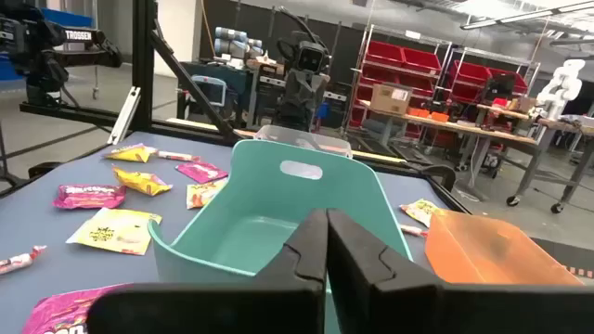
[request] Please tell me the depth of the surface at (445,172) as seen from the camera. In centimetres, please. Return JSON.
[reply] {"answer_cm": 77.7}
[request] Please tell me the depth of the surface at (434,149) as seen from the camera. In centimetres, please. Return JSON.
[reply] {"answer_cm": 418.4}
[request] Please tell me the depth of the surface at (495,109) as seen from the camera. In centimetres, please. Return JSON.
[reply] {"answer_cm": 338.3}
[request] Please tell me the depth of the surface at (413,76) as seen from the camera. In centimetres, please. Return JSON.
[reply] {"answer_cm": 393.3}
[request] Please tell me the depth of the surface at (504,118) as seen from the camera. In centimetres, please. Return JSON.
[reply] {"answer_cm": 352.0}
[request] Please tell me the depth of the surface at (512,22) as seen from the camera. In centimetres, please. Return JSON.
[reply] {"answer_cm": 448.4}
